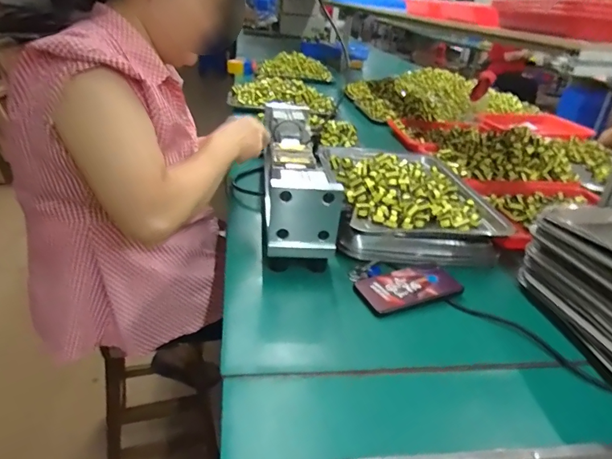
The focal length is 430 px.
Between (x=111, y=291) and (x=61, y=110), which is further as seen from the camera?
(x=111, y=291)

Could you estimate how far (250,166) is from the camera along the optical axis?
3.307 ft

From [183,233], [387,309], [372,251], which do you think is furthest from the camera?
[183,233]

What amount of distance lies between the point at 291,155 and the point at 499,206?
476mm

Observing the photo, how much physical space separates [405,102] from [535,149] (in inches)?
26.94

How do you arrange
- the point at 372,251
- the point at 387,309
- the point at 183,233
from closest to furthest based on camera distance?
the point at 387,309, the point at 372,251, the point at 183,233

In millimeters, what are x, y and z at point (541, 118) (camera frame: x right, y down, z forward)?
(979, -462, 1774)

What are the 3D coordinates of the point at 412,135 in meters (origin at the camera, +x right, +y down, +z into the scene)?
(0.357, -0.315, 1.433)

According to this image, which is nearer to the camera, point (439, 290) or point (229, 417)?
point (229, 417)

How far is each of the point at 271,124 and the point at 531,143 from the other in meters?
0.66

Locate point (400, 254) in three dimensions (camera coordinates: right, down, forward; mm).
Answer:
(156, 41, 708)

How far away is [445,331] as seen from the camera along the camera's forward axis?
1.921ft

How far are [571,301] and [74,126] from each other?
725mm

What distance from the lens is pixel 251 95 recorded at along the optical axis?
162.7 cm

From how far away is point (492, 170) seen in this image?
1.06m

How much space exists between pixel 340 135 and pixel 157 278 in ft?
2.27

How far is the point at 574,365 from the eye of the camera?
551 mm

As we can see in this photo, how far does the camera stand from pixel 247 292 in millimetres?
618

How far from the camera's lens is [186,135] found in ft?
2.34

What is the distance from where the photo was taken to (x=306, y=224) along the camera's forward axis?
2.044 ft

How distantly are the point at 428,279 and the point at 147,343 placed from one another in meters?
0.53

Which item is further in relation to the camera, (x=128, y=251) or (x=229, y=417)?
(x=128, y=251)

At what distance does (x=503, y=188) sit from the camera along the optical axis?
3.313 feet
